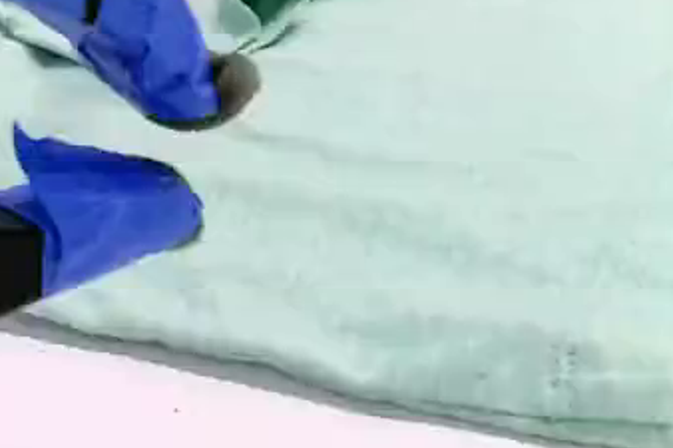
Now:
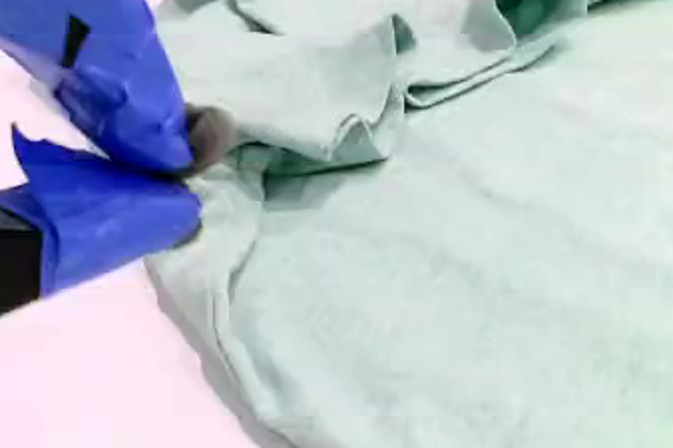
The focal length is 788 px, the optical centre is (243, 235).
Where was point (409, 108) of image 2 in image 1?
hidden
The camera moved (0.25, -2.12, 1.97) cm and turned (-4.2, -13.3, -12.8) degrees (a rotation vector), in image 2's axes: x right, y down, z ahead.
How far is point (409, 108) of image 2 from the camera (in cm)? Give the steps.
In image 1: hidden, so can't triangulate
Depth ≈ 19.7 cm
